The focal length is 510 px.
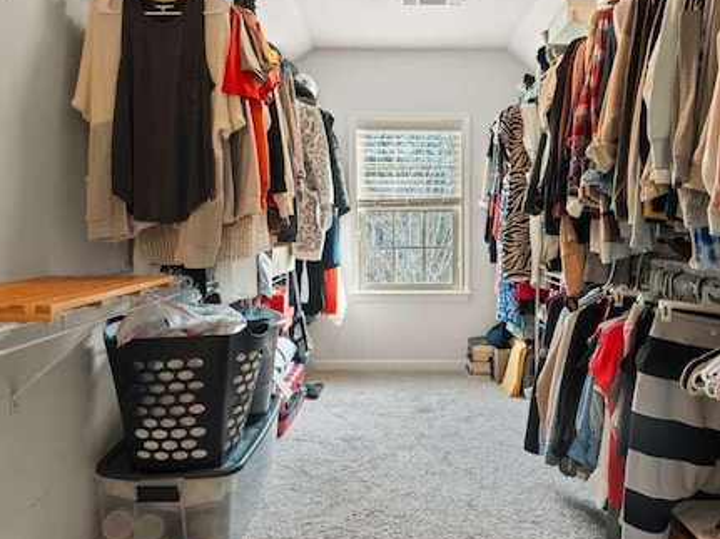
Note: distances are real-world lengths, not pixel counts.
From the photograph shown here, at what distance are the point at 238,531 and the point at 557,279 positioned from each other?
62.6 inches

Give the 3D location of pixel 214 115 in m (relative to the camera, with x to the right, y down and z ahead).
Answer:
(-0.40, -0.43, 1.45)

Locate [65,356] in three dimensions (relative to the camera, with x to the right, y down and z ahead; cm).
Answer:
(-84, 24, 156)

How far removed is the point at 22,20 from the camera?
1344mm

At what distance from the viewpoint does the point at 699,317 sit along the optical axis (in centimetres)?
130

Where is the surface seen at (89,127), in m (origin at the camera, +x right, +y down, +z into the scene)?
(-0.80, -0.43, 1.58)

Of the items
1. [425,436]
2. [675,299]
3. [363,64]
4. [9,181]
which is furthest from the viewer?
[363,64]

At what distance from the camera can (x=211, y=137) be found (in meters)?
1.45

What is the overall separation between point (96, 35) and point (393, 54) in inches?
107

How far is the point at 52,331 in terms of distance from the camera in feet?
4.79

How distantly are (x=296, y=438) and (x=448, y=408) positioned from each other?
938mm

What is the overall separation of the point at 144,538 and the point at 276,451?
2.95ft

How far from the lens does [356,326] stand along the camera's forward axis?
3.99 m

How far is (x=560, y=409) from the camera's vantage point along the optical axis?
178cm

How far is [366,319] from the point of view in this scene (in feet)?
13.1

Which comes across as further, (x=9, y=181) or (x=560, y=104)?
(x=560, y=104)

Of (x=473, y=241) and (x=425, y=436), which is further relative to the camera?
(x=473, y=241)

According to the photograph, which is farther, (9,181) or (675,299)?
(675,299)

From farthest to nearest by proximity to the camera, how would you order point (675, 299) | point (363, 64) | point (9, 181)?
1. point (363, 64)
2. point (675, 299)
3. point (9, 181)

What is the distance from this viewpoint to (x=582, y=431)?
1.70 meters

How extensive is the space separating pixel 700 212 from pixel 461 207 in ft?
9.58

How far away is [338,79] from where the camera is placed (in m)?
3.84

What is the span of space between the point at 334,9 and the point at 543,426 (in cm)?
266
